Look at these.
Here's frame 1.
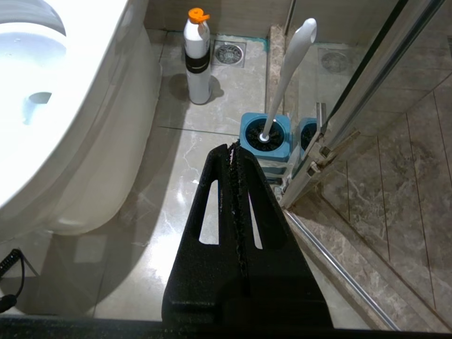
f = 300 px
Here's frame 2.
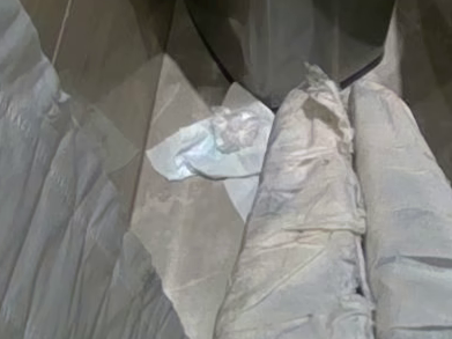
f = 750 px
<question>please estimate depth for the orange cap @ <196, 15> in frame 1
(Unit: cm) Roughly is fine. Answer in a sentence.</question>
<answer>The distance between the lens and the orange cap @ <196, 15> in frame 1 is 58 cm.</answer>
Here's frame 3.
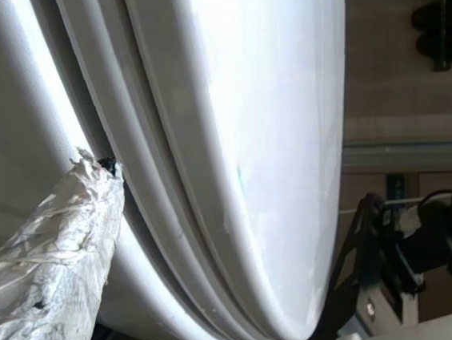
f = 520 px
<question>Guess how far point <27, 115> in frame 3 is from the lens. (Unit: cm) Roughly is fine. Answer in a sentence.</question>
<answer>Relative to the camera, point <27, 115> in frame 3 sits at a depth of 15 cm.</answer>
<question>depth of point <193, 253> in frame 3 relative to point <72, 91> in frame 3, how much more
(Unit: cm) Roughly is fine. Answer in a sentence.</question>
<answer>With point <72, 91> in frame 3 set to zero depth, point <193, 253> in frame 3 sits at 3 cm.</answer>
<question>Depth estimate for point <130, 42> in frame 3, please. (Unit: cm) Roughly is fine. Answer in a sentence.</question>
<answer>Point <130, 42> in frame 3 is at a depth of 14 cm.</answer>
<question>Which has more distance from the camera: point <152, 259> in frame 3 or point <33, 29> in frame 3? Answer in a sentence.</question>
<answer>Of point <33, 29> in frame 3 and point <152, 259> in frame 3, the one sitting further away is point <152, 259> in frame 3.</answer>
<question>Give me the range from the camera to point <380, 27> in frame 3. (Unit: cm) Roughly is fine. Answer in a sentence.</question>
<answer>Measured from the camera, point <380, 27> in frame 3 is 154 cm away.</answer>
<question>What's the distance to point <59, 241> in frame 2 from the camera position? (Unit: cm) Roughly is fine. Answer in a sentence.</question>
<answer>Looking through the camera, point <59, 241> in frame 2 is about 28 cm away.</answer>
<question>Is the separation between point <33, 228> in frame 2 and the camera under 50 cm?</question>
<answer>Yes.</answer>
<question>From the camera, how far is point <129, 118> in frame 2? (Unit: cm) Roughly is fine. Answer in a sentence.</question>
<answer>Looking through the camera, point <129, 118> in frame 2 is about 69 cm away.</answer>
